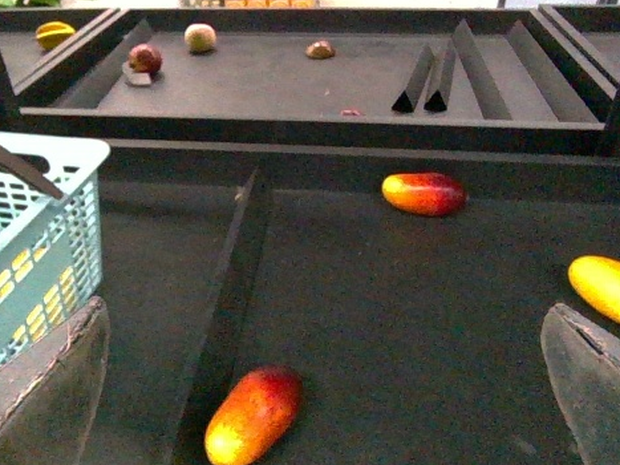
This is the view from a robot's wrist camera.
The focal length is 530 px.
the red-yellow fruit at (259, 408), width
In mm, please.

Around 61mm, I'd say.

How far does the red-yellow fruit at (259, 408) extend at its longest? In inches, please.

About 4.6in, I think.

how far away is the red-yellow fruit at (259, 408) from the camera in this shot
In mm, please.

497mm or so.

